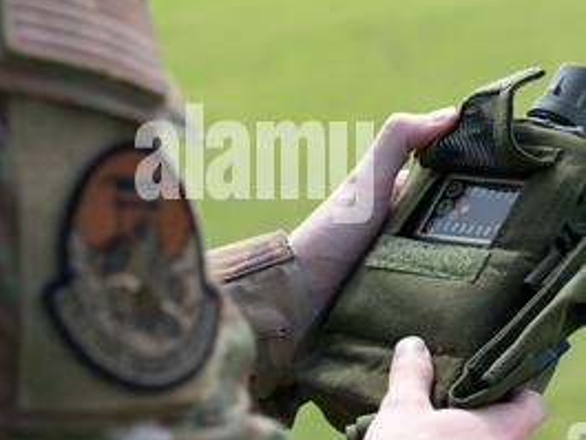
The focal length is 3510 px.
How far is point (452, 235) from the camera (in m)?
1.87
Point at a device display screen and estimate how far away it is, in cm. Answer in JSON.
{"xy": [469, 211], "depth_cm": 188.0}
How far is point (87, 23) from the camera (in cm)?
144.1
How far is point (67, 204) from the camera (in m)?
1.42
